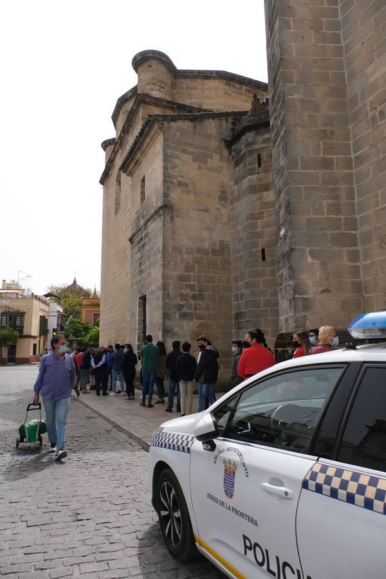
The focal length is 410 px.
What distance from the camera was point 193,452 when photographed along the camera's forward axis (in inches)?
107

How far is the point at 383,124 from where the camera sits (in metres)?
7.04

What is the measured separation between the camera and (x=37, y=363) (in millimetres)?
53562

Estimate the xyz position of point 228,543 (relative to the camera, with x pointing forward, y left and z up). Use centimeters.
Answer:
(225, -20, -141)

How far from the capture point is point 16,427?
825cm

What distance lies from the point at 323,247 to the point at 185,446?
552 centimetres

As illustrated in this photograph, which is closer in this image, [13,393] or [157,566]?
[157,566]

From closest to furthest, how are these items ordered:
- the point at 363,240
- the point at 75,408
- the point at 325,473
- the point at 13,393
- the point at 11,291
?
the point at 325,473, the point at 363,240, the point at 75,408, the point at 13,393, the point at 11,291

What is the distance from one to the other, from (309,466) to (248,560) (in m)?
0.70

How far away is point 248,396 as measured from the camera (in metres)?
2.56

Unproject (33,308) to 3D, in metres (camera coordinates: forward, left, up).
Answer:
(55.41, 21.80, -2.59)

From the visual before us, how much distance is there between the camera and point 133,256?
15742mm

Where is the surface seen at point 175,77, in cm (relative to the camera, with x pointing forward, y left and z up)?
(1816, 76, 947)

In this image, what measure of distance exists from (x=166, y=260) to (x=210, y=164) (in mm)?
3730

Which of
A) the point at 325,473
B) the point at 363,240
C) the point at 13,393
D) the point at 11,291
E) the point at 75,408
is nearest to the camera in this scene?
the point at 325,473

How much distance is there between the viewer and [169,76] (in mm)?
17594

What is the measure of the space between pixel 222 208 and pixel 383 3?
7.12 metres

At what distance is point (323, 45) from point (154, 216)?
6979 mm

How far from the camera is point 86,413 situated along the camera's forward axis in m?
10.3

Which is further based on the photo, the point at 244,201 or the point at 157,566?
the point at 244,201

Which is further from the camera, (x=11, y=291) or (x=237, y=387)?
(x=11, y=291)

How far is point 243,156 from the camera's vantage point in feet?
42.5

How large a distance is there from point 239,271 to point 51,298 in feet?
220
